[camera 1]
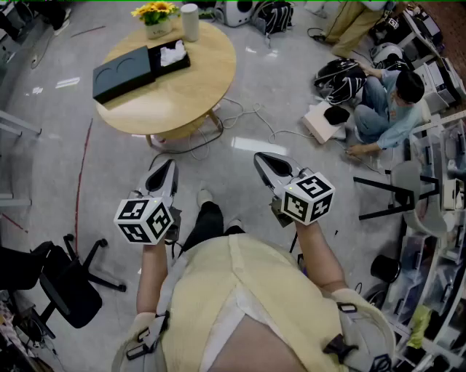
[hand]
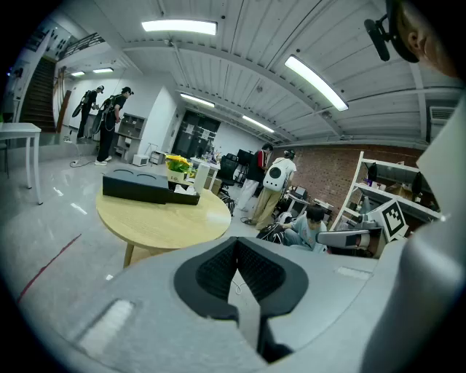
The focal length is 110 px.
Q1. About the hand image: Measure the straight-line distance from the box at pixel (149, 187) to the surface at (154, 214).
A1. About 0.10 meters.

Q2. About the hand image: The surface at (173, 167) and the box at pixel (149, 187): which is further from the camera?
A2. The surface at (173, 167).

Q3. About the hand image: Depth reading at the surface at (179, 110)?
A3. About 3.87 meters.

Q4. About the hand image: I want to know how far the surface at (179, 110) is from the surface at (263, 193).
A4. About 4.77 meters.

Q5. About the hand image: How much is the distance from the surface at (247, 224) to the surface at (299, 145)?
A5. About 3.71 meters.

